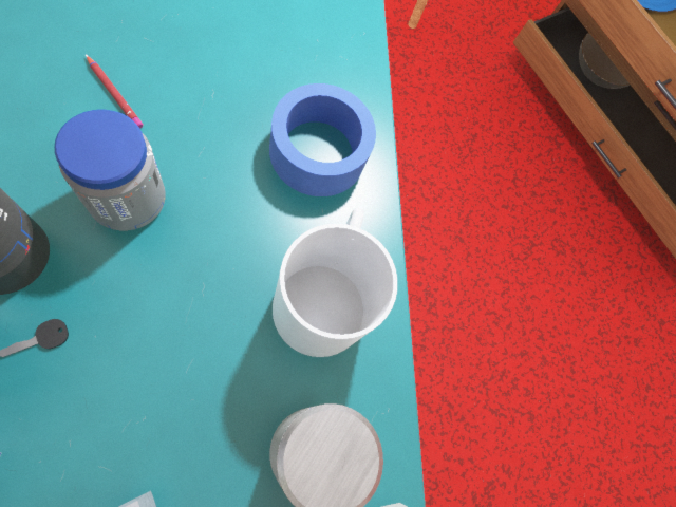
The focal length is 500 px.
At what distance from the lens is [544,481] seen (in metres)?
1.179

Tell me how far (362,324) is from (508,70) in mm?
1361

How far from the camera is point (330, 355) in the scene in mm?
467

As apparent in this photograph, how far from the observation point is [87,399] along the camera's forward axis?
0.425 meters

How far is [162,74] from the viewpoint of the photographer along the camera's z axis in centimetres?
53.6

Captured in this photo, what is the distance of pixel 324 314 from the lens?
481 millimetres

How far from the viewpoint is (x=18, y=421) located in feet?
1.349

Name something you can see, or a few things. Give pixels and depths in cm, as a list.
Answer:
- can [326,457]: 34.1 cm
- mug [333,287]: 49.0 cm
- jar [110,169]: 38.7 cm
- pen [114,92]: 51.1 cm

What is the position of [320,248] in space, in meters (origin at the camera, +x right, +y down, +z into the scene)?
(-0.015, -0.004, 0.443)

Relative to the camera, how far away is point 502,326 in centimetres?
128.4

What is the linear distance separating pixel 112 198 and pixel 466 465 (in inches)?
40.98

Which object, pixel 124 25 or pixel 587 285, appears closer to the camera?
pixel 124 25

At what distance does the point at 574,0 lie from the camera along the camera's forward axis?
136.8 cm

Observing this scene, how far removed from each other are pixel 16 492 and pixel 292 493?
23.5 cm

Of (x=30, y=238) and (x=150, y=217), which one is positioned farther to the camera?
(x=150, y=217)

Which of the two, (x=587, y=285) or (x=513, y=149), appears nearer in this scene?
(x=587, y=285)

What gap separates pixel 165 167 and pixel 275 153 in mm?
112

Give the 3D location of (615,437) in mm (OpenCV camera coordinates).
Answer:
(688, 457, 1243)
